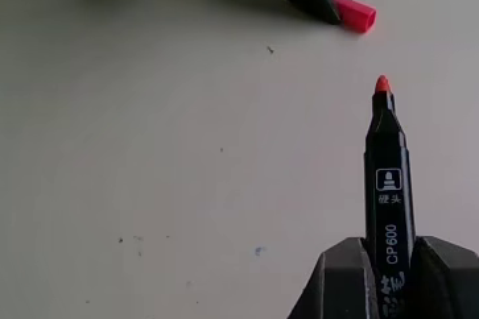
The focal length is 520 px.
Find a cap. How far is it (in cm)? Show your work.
Location: (352, 12)
Edge pixels: (337, 9), (374, 23)
Size in pixels = √((374 - 337)² + (23 - 9)²) = 40 px
True size ≈ 2.2 cm
Depth = focal length · true size / size in pixels = 520 · 2.2 / 40 = 28.6 cm
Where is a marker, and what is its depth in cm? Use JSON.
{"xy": [385, 198], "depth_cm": 9.8}
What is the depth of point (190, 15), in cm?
28.7
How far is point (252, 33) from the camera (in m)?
0.282
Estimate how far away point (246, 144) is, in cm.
23.9
